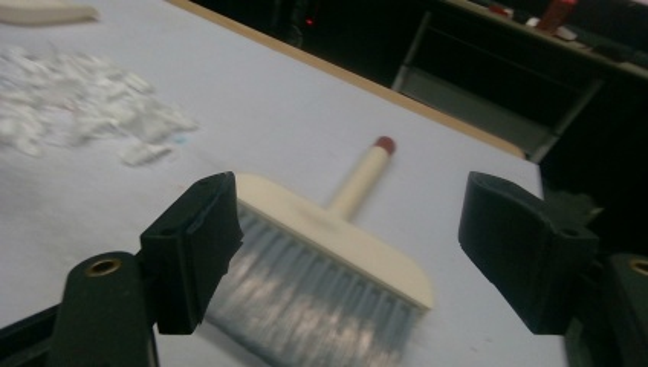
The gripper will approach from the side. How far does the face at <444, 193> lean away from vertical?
90 degrees
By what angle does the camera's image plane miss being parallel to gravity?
38 degrees
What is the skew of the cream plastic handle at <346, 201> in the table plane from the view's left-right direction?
64 degrees
